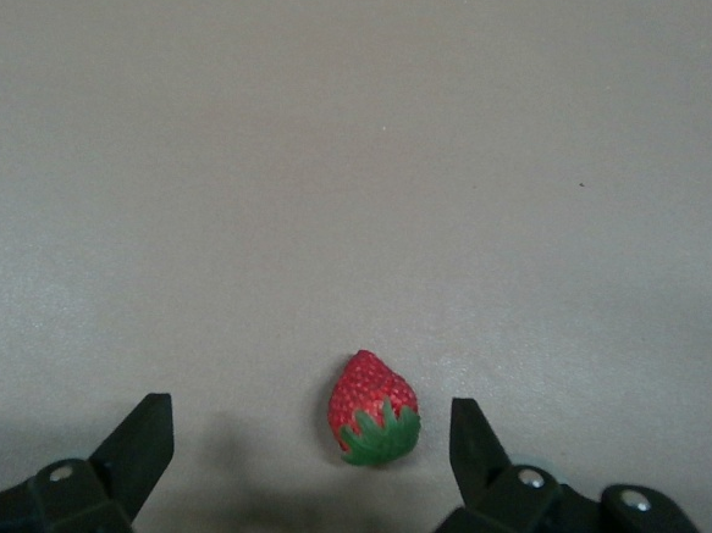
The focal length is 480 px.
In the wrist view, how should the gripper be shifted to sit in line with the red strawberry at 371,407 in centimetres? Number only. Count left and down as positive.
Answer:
(-2.0, -1.1)
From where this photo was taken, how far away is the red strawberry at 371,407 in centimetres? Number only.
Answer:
15.1
